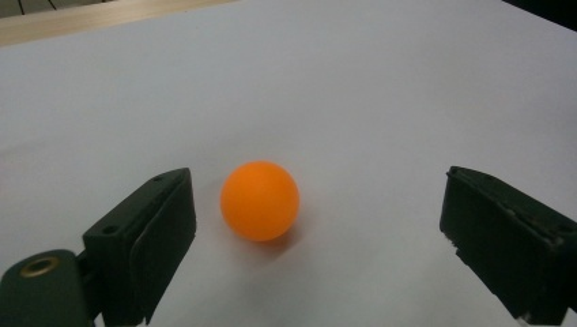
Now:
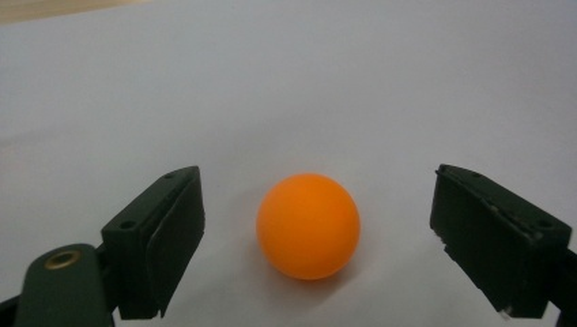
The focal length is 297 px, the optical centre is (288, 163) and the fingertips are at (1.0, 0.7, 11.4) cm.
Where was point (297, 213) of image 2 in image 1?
[249, 190]
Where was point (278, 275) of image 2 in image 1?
[240, 242]
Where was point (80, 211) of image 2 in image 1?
[76, 212]
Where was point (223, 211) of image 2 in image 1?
[196, 199]
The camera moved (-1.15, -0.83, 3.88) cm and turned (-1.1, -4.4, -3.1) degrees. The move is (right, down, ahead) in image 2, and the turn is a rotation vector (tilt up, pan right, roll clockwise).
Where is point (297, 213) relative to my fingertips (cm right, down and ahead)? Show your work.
Same point in image 1: (249, 190)
Lens distortion: small
Corrected for the turn = (249, 190) rotated by (1.1, 4.4, 3.1) degrees = (271, 183)
Shift in y = 183 - 213 = -30 px
Pixels from centre = 183 - 163 = 20 px
Depth = (focal length * move down - pixels from centre * move ahead) / shift = (297 * (-0.83) - 20 * 3.88) / (-30) = (-246.51 - 77.6) / (-30) = -324.11 / (-30) = 10.8 cm
Right of the camera = (x - centre x) * depth / focal length = (297 - 288) * 10.8 / 297 = 0.3 cm
Down from the camera = (y - centre y) * depth / focal length = (213 - 163) * 10.8 / 297 = 1.8 cm
Offset = (right, down, depth) - fingertips = (0.3, 1.8, 10.8) - (1.0, 0.7, 11.4) = (-0.7, 1.1, -0.6) cm
Would closing now pinch that exact spot? yes
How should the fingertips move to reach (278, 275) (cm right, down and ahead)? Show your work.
Same point in image 1: (240, 242)
Lens distortion: small
Corrected for the turn = (240, 242) rotated by (1.1, 4.4, 3.1) degrees = (259, 233)
Shift in y = 233 - 275 = -42 px
Pixels from centre = 233 - 163 = 70 px
Depth = (focal length * move down - pixels from centre * move ahead) / shift = (297 * (-0.83) - 70 * 3.88) / (-42) = (-246.51 - 271.6) / (-42) = -518.11 / (-42) = 12.3 cm
Right of the camera = (x - centre x) * depth / focal length = (278 - 288) * 12.3 / 297 = -0.4 cm
Down from the camera = (y - centre y) * depth / focal length = (275 - 163) * 12.3 / 297 = 4.6 cm
Offset = (right, down, depth) - fingertips = (-0.4, 4.6, 12.3) - (1.0, 0.7, 11.4) = (-1.4, 3.9, 0.9) cm
Would closing now pinch that exact spot? no
